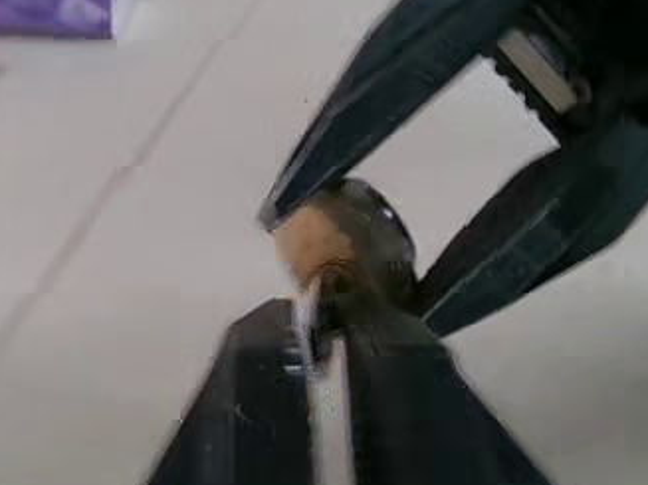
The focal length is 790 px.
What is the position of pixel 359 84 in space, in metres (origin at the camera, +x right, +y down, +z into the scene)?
(0.005, -0.022, 0.110)

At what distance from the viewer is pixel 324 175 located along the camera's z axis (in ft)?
0.364

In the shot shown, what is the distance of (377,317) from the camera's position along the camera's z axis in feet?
0.297

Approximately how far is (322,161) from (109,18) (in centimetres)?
45.8

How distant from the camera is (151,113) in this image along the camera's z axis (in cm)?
44.3

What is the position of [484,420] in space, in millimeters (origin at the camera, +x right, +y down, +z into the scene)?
(15, 17, 73)

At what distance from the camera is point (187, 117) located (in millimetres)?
441

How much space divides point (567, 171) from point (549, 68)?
0.024 meters

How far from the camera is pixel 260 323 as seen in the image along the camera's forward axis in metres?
0.088

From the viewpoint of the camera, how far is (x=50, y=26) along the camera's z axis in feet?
1.709

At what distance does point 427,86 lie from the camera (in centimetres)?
11.3

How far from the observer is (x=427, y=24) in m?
0.113

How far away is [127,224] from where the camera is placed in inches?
13.93

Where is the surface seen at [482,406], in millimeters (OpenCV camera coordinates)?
(15, 16, 76)
